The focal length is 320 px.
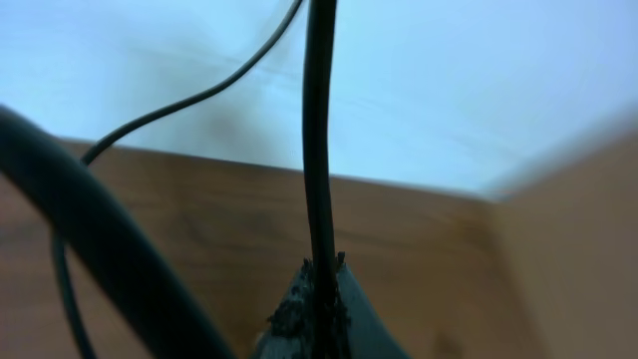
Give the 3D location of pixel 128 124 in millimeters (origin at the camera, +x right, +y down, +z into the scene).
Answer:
(-188, -54, 321)

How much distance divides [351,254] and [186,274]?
0.204 m

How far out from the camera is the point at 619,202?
471 millimetres

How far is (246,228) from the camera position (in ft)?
1.235

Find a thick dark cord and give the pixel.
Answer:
(90, 248)

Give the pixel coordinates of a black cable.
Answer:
[319, 150]

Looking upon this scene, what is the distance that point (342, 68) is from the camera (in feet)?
0.979

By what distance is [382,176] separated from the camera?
0.496 metres

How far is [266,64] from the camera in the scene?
28.2cm

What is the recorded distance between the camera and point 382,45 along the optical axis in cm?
28.3

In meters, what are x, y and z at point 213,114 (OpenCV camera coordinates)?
(-0.103, -0.064, 0.324)

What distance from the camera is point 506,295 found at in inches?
20.85

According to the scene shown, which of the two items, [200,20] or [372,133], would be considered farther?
[372,133]

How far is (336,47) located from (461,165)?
12.48 inches

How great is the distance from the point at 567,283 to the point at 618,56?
362mm

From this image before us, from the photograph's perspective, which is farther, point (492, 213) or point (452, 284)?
point (492, 213)

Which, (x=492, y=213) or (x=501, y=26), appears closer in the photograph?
(x=501, y=26)

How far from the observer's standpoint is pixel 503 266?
1.848ft

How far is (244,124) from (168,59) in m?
0.101
